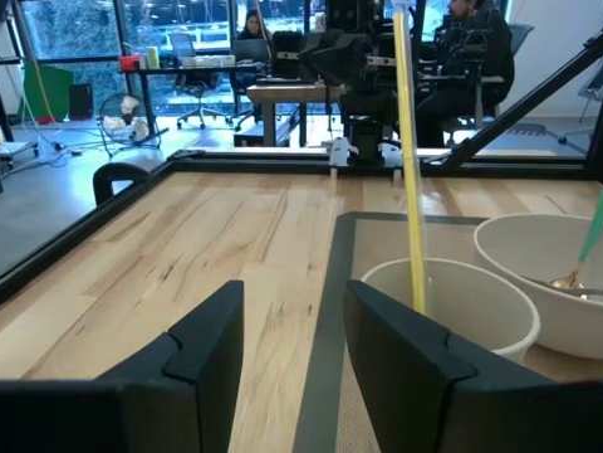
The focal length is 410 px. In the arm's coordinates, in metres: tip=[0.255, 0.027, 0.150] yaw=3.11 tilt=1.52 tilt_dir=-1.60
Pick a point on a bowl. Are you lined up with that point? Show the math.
Bowl: at (528, 244)
Going straight down, the gripper lands: below the picture
Error right in the picture ~ 0.225 m
Error up in the picture ~ 0.241 m
Picture right, in the arm's axes = (cos(yaw), sin(yaw)) = (cos(3.11), sin(3.11)) = (-1.000, 0.032)
Picture up, in the arm's axes = (-sin(yaw), cos(yaw)) = (-0.032, -1.000)
Move = error right * picture right + error up * picture up = 0.225 * (-1.000, 0.032) + 0.241 * (-0.032, -1.000) = (-0.233, -0.234) m
Target = tip + move = (0.255, 0.027) + (-0.233, -0.234) = (0.022, -0.207) m
Distance to move = sqrt((-0.233)**2 + (-0.234)**2) = 0.330 m
Lined up (within 0.02 m)? 0.330 >= 0.02, so no
